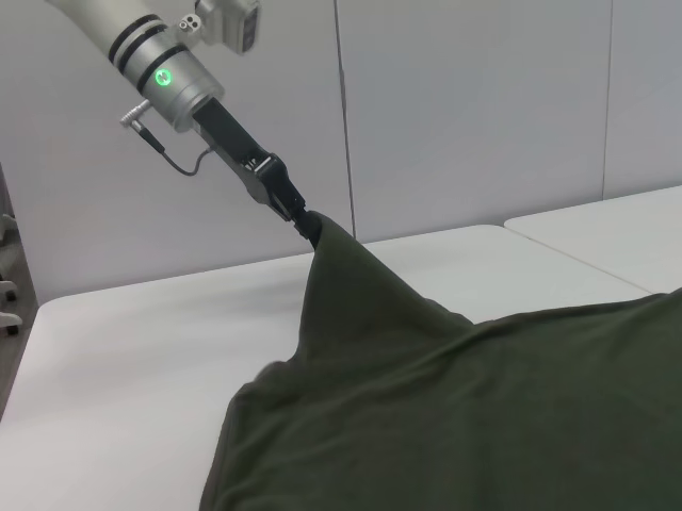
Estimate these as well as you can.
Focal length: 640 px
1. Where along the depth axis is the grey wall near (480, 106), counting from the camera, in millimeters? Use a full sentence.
The camera sees the grey wall near (480, 106) at a depth of 871 mm.
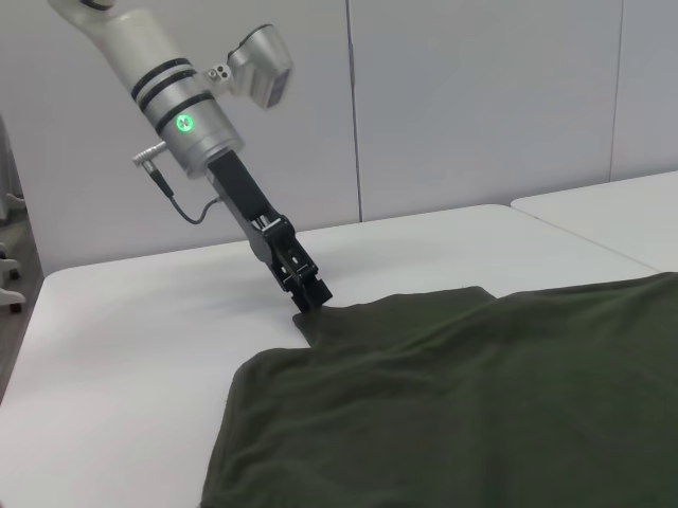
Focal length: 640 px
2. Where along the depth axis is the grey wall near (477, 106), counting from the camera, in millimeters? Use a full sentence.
The camera sees the grey wall near (477, 106) at a depth of 866 mm.
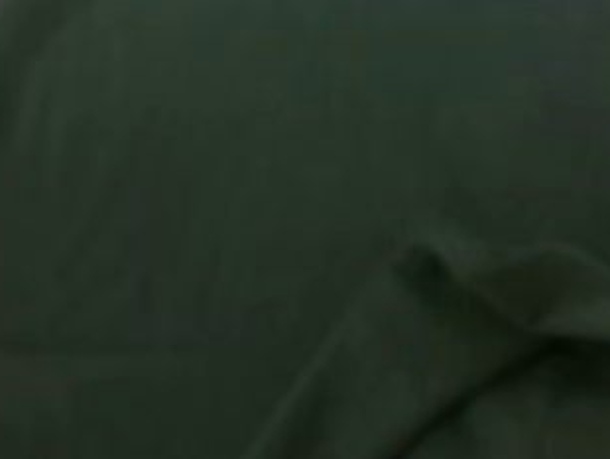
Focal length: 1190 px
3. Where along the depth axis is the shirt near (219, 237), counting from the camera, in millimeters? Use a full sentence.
The camera sees the shirt near (219, 237) at a depth of 397 mm.
